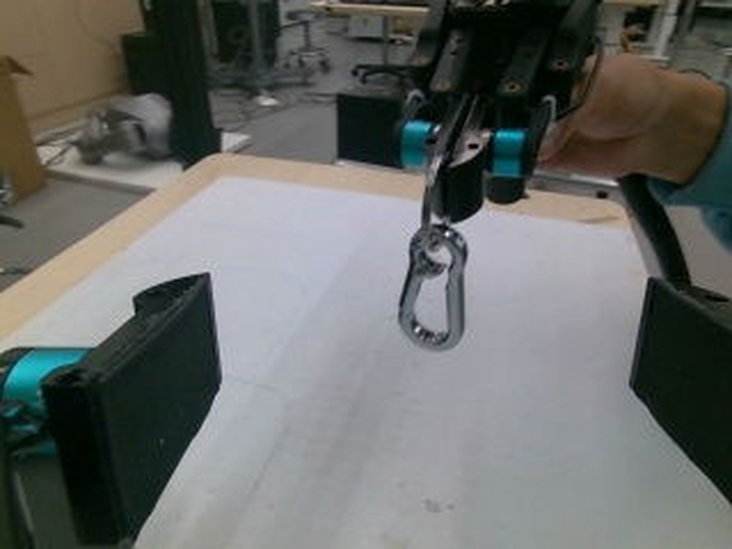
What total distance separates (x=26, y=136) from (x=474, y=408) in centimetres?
222.6

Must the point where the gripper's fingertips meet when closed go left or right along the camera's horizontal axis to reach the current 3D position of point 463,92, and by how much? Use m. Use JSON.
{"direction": "right", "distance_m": 0.024}

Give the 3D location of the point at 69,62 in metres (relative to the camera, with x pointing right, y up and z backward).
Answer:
(-1.601, 1.146, -2.696)

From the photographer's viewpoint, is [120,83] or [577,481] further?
[120,83]

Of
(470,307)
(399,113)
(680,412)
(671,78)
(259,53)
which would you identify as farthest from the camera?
(259,53)

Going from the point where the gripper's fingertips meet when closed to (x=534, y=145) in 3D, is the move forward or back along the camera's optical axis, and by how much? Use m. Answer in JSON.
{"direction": "forward", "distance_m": 0.045}

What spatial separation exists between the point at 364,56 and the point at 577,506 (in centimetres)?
463.6

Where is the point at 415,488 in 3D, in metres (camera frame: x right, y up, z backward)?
(0.029, -0.124, -0.286)

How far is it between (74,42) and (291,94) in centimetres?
128.4

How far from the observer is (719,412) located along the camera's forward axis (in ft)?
0.24

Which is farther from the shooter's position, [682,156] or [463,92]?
[682,156]

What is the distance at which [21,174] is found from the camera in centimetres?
196.3

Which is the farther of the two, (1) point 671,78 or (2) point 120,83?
(2) point 120,83

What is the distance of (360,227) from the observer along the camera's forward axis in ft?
1.77

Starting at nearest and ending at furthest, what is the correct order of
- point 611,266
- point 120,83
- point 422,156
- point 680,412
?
point 680,412 < point 422,156 < point 611,266 < point 120,83

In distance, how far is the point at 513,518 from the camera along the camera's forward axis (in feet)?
0.89

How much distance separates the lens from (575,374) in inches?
14.32

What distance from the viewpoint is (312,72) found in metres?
3.83

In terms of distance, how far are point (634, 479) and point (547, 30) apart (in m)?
0.26

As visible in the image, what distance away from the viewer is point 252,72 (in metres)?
3.52

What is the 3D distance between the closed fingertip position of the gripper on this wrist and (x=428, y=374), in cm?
25.9

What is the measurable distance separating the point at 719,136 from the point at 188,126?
1.36 m

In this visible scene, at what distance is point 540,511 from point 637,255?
333mm

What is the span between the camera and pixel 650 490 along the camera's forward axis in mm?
286

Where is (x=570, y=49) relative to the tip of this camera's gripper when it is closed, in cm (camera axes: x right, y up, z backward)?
(6.4, 9.1, -6.7)

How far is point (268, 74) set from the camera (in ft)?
11.85

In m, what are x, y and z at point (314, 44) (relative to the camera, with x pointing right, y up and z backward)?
(-0.461, 2.070, -4.465)
